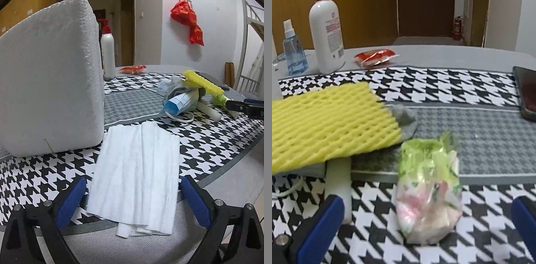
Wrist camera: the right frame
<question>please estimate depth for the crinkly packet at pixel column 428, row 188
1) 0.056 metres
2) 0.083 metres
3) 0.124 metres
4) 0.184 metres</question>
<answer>3) 0.124 metres</answer>
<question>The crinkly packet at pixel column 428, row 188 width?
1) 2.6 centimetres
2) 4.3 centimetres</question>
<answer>2) 4.3 centimetres</answer>
